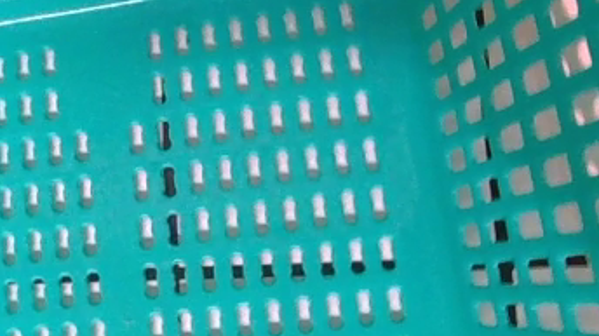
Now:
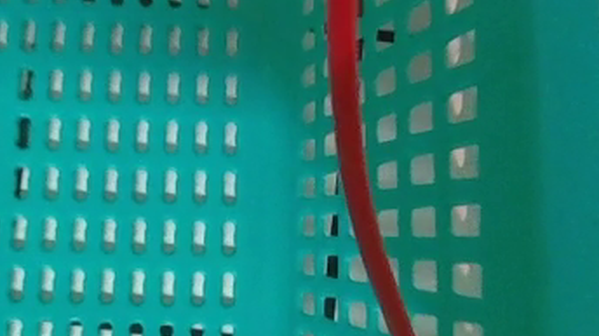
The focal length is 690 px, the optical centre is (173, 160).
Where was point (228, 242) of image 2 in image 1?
out of view
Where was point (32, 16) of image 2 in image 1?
[186, 303]
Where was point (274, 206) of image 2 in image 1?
out of view
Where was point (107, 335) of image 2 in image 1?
out of view
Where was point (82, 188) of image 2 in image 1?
out of view
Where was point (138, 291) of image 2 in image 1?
out of view
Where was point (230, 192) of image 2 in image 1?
out of view
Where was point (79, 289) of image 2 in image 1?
out of view
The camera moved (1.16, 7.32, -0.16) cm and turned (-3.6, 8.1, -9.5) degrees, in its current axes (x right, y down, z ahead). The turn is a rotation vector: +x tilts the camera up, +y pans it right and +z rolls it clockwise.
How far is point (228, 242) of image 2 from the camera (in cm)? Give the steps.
Same point in image 1: out of view, so can't triangulate
Depth ≈ 20.7 cm
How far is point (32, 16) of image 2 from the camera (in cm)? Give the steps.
Same point in image 1: (186, 303)
Lens distortion: small
With the camera's turn undone = (186, 303) rotated by (3.6, -8.1, 9.5) degrees = (69, 252)
Disparity in y = 252 − 16 = 236 px
Pixels from centre = 252 − 160 = 92 px
Depth = (focal length × move down − pixels from centre × move ahead) / disparity = (690 × 7.32 − 92 × (-0.16)) / 236 = (5050.8 − (-14.72)) / 236 = 5065.52 / 236 = 21.5 cm
